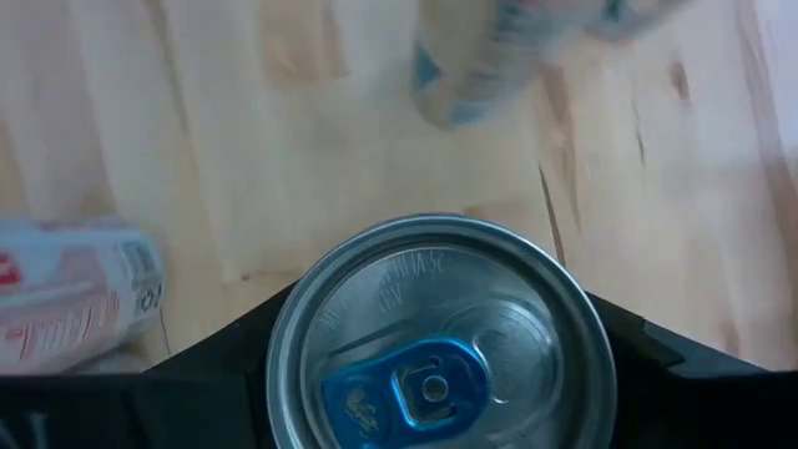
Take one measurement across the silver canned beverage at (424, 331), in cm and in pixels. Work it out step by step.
True size ≈ 5.8 cm
Endpoints: (273, 332), (602, 331)
Size in pixels = √((602 - 273)² + (332 - 331)²) = 329 px
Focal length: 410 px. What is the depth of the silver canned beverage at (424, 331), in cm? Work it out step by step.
Depth = focal length × true size / size in pixels = 410 × 5.8 / 329 = 7.2 cm
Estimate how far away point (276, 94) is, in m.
0.21
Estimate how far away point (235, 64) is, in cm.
20.7
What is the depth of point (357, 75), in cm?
20.8
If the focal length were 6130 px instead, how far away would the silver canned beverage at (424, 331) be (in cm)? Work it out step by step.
Depth = focal length × true size / size in pixels = 6130 × 5.8 / 329 = 108.1 cm
